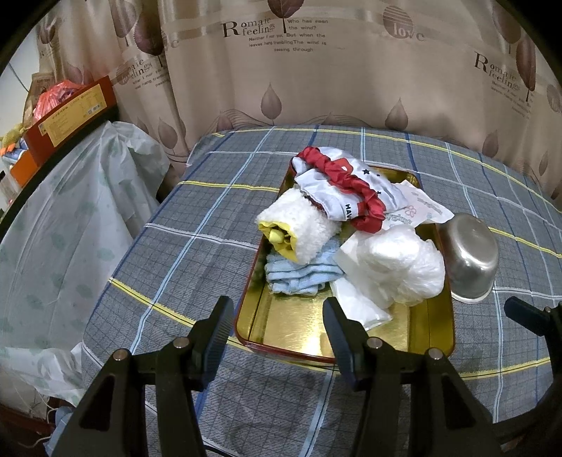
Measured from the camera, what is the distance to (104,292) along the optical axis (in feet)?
0.770

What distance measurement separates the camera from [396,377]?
0.055 meters

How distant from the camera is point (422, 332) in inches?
6.12

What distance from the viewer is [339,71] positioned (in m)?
0.319

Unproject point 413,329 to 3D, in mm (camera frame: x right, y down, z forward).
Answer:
(133, 85, 168)

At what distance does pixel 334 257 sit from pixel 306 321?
6.5cm

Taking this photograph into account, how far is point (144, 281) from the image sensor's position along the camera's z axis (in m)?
0.242

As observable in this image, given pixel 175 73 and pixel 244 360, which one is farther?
pixel 175 73

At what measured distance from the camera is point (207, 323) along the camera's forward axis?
0.090 meters

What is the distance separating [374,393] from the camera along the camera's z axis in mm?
51

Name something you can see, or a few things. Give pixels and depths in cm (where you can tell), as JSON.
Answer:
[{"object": "upside-down steel bowl", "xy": [468, 258]}, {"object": "yellow core", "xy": [275, 237], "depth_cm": 17.9}, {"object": "flat white packet", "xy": [358, 306], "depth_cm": 18.0}, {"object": "red scrunchie", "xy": [348, 189], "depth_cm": 18.2}, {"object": "printed wrapper", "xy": [418, 207], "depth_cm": 17.7}, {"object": "leaf-print curtain", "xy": [316, 70], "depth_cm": 33.5}]

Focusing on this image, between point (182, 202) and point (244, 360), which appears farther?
point (182, 202)

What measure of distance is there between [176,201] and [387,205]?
0.321 metres

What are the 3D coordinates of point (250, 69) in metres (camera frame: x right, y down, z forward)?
(-0.062, -0.395, 0.375)

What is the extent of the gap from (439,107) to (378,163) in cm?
22.8

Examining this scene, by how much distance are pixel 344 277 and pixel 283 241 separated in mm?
70

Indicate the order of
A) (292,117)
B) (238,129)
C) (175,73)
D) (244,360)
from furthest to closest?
(238,129)
(292,117)
(175,73)
(244,360)

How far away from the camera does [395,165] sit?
1.068 feet
